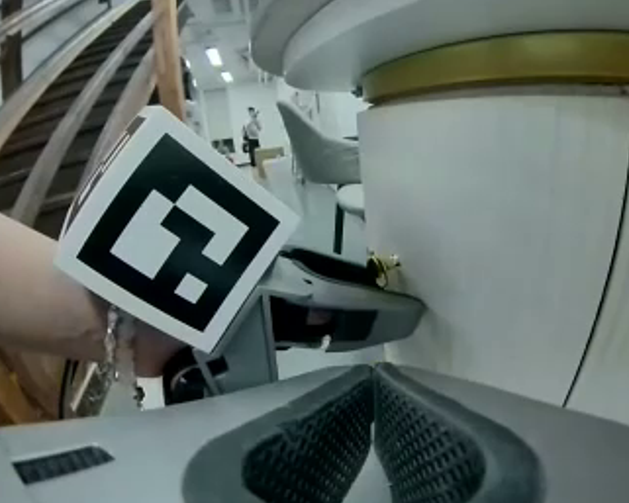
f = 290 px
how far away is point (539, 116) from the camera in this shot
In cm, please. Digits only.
10.4
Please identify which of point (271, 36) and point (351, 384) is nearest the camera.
point (351, 384)
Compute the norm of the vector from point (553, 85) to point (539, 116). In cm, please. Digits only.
1.7
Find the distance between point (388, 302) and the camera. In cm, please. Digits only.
17.7
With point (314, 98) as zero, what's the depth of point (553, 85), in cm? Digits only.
-333.9
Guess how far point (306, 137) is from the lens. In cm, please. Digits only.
86.9
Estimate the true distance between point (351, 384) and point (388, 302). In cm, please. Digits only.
8.7
